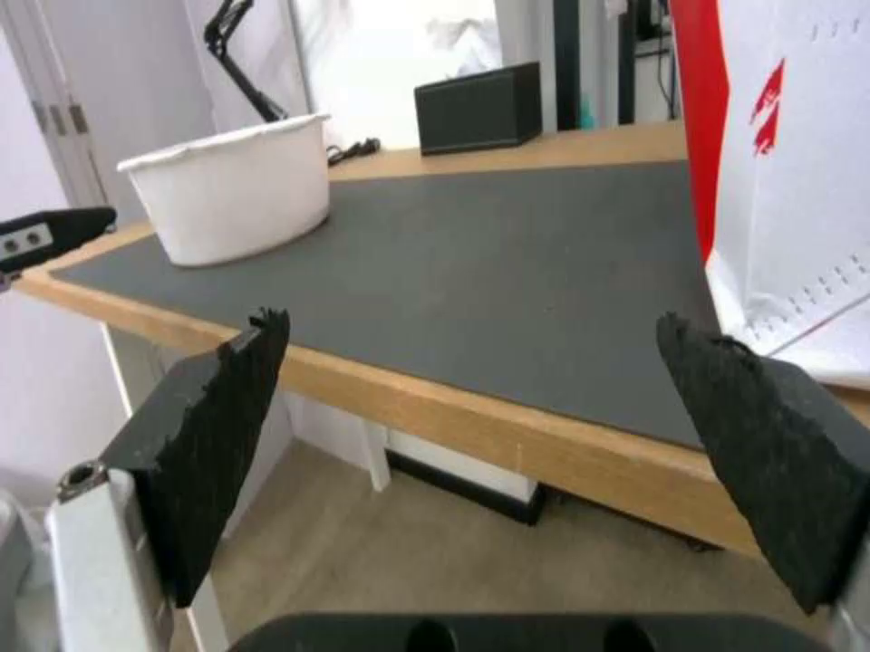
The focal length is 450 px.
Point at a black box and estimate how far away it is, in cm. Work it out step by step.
Pixel: (488, 110)
Endpoints: (416, 116), (540, 102)
Size in pixels = sqrt((540 - 416)^2 + (116 - 102)^2) = 125 px
Physical size: about 22.6 cm
Distance from the camera = focal length * physical size / size in pixels = 450 * 22.6 / 125 = 81.4 cm
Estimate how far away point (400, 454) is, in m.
1.442
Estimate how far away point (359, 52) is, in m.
1.021
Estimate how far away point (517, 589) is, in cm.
106.9
